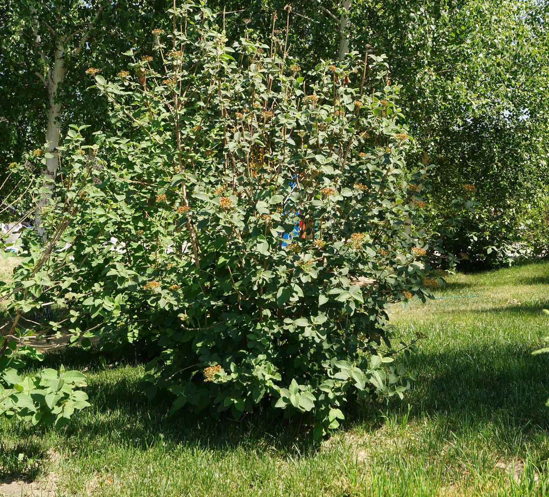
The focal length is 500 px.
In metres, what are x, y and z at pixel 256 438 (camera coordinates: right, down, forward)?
(-0.11, 1.20, 3.17)

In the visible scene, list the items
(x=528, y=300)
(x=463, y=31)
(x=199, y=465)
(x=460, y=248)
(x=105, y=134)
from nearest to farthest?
(x=199, y=465), (x=105, y=134), (x=528, y=300), (x=463, y=31), (x=460, y=248)

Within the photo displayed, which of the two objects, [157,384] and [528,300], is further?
[528,300]

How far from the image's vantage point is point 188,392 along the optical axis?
323 cm

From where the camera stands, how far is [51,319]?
7848mm

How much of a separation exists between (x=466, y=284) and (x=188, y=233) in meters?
9.31

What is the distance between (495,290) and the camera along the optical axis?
9.84m

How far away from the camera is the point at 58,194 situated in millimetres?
7723

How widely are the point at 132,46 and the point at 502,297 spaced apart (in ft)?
24.2

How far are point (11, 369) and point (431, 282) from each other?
257cm

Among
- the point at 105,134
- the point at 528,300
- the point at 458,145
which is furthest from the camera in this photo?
the point at 458,145

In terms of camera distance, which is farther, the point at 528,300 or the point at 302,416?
the point at 528,300

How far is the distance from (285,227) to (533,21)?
12588mm

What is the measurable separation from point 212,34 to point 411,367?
124 inches

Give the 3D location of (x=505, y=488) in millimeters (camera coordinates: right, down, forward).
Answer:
(1088, 1131, 2377)

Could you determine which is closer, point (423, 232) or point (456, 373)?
point (423, 232)

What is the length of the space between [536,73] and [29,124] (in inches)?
427

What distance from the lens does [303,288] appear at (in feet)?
10.2

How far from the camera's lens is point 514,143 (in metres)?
10.7

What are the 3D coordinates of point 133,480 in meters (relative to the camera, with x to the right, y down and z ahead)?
(-0.75, 1.24, 2.70)

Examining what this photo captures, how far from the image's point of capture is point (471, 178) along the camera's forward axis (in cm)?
1142

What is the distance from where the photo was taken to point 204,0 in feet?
13.3

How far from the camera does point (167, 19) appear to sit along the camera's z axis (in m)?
8.65
